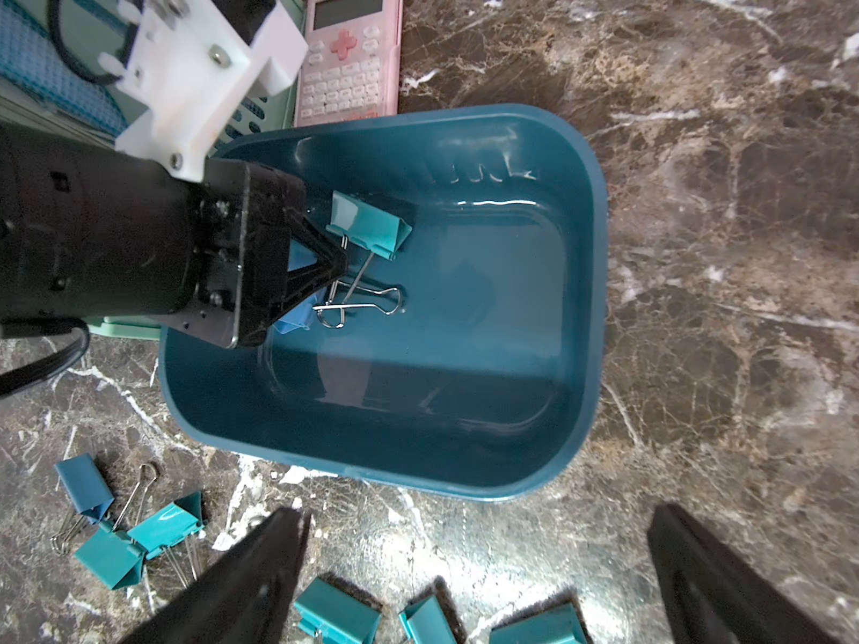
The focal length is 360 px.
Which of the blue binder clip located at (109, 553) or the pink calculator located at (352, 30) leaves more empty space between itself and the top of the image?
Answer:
the blue binder clip
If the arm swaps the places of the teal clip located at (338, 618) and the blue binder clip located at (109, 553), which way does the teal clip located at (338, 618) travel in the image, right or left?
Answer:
left
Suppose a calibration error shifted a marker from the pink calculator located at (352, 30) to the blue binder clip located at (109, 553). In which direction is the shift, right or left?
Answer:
left
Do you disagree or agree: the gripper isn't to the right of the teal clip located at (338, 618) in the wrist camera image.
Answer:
disagree
